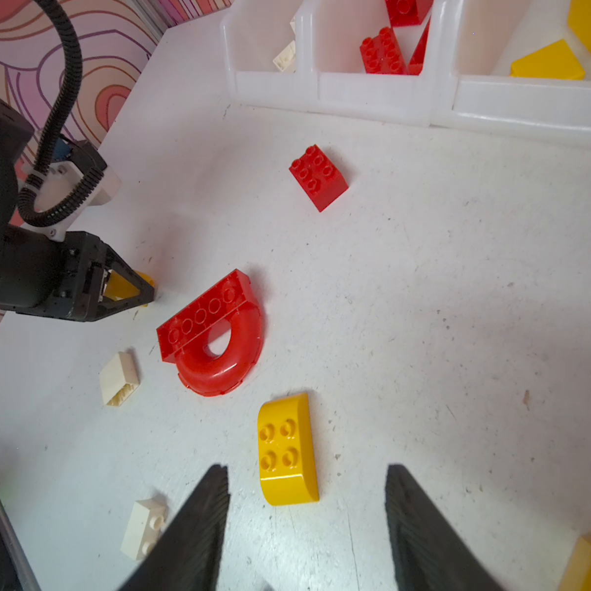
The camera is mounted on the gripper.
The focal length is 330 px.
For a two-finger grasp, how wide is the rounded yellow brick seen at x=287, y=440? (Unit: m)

0.036 metres.

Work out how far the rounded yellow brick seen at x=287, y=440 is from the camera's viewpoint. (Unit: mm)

216 millimetres.

